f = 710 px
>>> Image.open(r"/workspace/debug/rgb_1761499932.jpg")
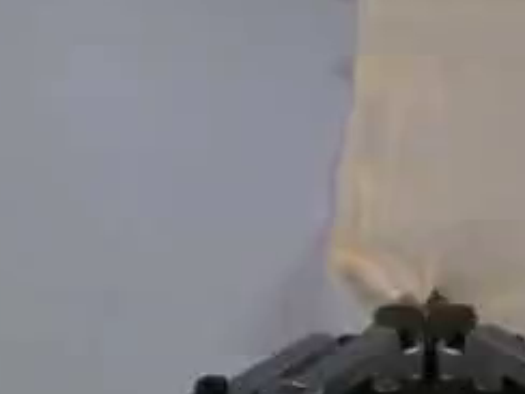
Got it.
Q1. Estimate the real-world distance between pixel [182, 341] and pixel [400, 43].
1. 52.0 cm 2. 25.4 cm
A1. 2.

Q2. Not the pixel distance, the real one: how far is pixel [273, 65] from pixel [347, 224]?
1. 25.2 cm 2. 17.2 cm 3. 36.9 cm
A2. 2.

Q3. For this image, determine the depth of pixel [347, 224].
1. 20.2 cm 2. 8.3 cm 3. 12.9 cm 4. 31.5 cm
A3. 4.

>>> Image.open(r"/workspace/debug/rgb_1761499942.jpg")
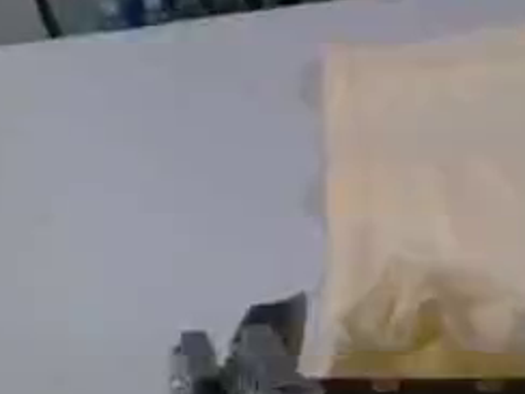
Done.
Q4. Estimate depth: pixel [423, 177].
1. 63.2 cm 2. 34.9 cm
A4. 2.

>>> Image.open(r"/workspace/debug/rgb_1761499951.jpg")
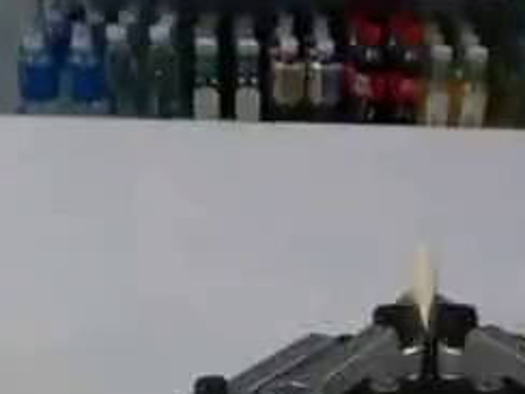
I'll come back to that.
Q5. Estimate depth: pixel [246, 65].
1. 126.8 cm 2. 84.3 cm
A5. 1.

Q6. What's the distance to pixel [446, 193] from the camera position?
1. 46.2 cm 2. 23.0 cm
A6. 1.

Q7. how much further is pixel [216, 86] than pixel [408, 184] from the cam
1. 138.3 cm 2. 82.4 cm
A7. 2.

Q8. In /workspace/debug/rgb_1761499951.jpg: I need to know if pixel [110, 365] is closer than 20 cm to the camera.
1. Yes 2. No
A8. 2.

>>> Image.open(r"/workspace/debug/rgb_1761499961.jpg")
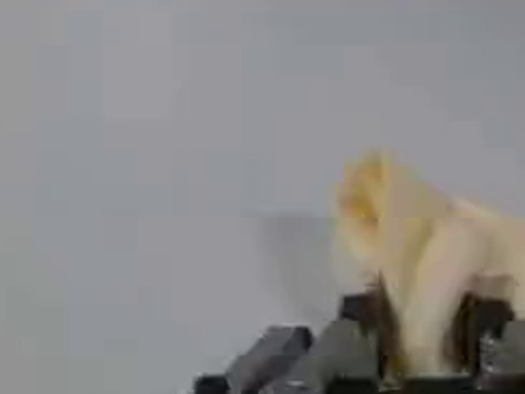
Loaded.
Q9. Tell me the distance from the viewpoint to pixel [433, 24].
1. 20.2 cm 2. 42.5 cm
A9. 2.

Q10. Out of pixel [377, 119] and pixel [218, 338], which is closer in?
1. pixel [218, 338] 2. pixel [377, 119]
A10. 1.

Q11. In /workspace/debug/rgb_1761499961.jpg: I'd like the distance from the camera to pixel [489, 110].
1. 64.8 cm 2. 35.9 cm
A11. 2.

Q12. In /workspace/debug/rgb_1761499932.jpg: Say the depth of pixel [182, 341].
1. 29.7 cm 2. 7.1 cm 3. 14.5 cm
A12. 1.

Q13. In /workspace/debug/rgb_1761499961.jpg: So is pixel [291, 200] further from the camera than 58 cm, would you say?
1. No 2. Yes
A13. 1.

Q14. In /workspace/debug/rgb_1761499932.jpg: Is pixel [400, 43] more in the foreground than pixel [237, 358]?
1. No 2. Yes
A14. 1.

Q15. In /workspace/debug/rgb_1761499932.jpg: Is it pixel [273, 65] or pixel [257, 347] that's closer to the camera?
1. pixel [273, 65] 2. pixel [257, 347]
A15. 2.

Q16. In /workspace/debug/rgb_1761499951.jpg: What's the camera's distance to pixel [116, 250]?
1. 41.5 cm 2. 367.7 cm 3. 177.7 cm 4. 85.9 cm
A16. 1.

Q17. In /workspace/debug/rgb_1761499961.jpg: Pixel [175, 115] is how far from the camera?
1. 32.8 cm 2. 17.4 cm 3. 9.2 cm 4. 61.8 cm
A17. 1.

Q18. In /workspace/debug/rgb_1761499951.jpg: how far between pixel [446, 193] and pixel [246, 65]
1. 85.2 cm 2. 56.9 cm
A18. 1.

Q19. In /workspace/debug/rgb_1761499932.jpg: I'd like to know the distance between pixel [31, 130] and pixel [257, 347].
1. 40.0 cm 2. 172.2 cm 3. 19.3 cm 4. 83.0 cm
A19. 3.

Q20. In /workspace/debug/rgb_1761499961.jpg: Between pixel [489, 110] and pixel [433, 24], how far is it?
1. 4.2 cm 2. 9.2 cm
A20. 2.

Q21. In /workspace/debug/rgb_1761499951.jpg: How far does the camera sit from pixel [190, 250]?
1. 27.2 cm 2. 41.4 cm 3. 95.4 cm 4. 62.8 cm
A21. 2.

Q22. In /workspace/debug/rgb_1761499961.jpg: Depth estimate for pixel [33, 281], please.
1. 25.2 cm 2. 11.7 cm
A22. 1.

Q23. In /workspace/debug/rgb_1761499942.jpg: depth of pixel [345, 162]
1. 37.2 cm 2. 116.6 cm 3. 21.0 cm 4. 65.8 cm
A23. 1.

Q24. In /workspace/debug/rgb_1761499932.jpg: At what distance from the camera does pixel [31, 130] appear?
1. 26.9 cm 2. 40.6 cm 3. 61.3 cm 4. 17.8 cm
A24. 2.

